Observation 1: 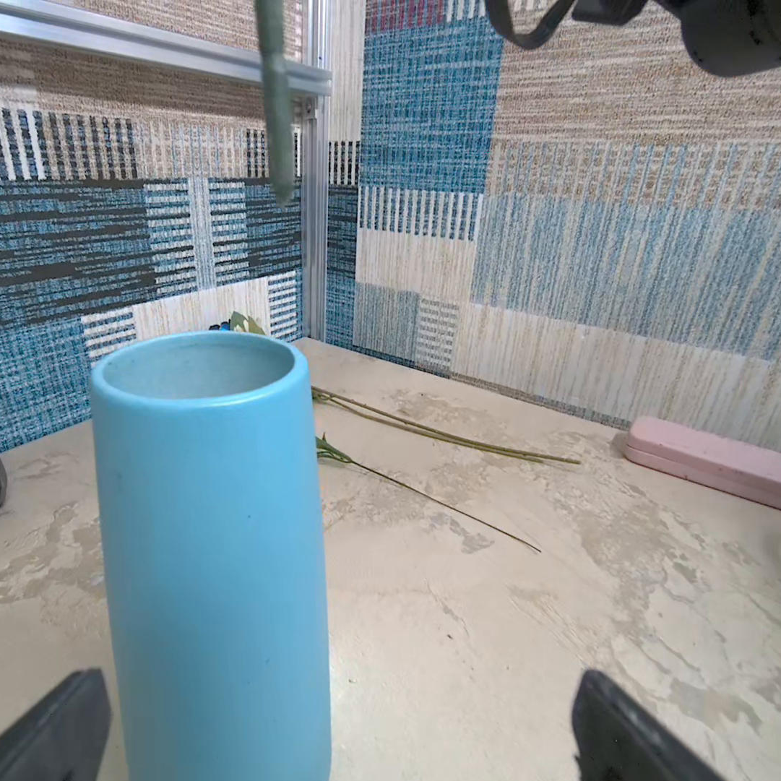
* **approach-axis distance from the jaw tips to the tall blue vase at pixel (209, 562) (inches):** 2.3
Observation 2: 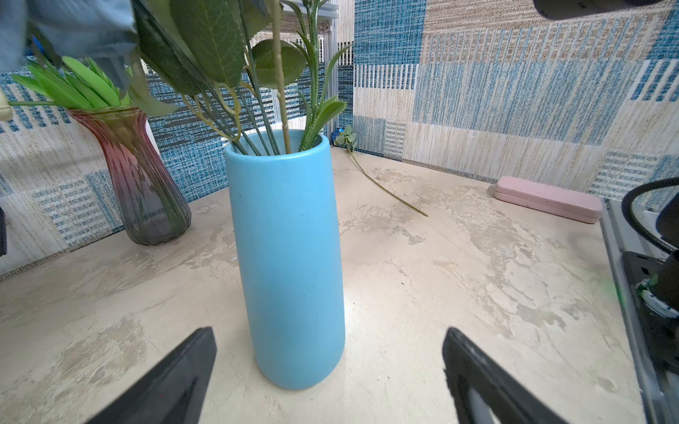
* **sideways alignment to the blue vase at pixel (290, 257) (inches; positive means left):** 0.9
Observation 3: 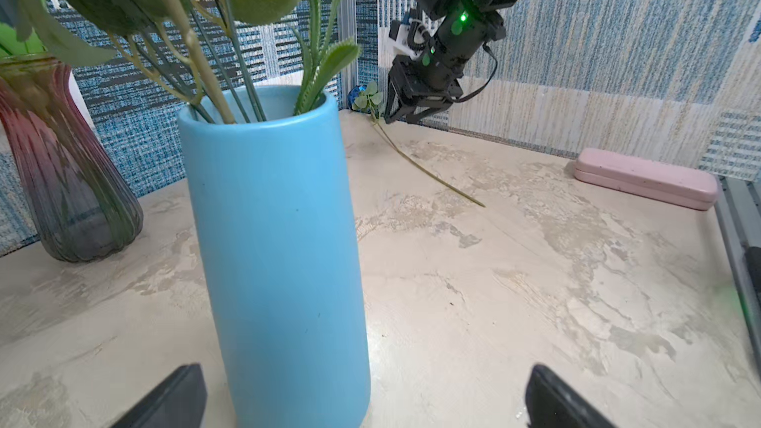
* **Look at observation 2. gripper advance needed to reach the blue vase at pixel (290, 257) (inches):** 2.8
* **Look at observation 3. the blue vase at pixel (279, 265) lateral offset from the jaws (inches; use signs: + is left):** 1.4
